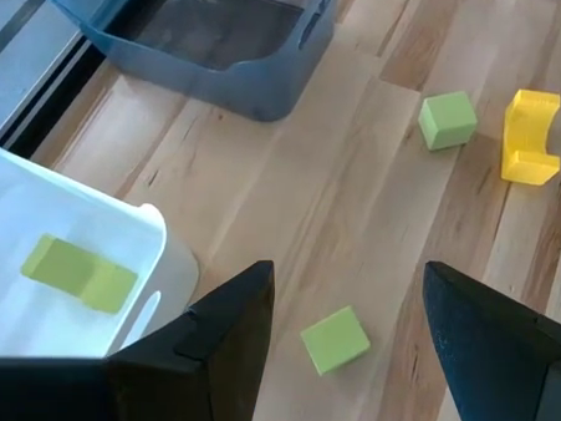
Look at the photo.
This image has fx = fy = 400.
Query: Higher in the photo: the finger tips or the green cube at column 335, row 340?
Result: The finger tips.
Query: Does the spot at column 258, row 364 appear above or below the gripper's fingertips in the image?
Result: Below.
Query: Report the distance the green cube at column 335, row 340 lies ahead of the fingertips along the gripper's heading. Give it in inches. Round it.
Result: 4 in.
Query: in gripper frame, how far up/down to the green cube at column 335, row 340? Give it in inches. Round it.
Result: Down by 4 in.
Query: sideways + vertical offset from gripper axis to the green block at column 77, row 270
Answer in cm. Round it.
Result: Left by 18 cm / down by 8 cm.
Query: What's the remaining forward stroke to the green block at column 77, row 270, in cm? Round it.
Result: 15 cm.
